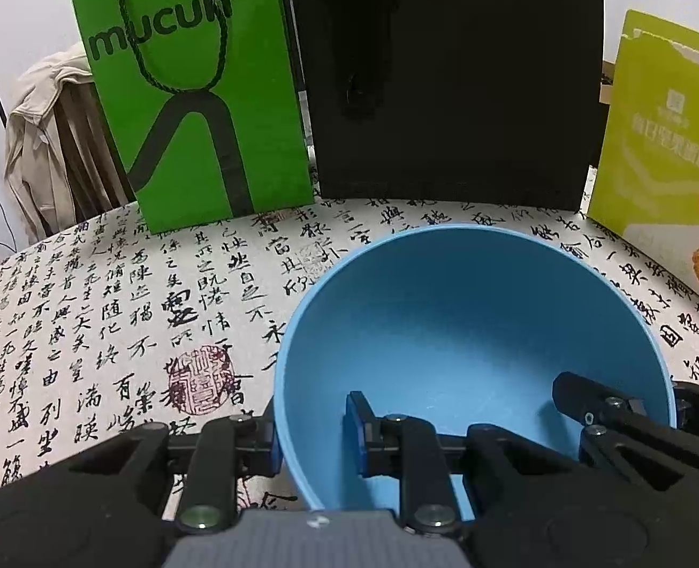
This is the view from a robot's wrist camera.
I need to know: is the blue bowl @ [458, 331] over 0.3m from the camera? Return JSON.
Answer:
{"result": false}
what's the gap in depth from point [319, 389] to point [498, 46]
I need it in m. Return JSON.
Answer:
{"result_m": 0.107}
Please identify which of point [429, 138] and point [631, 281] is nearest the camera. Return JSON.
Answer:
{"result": "point [631, 281]"}
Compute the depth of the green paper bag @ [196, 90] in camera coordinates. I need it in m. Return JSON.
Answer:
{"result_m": 0.302}
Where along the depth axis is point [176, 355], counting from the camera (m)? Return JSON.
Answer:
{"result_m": 0.257}
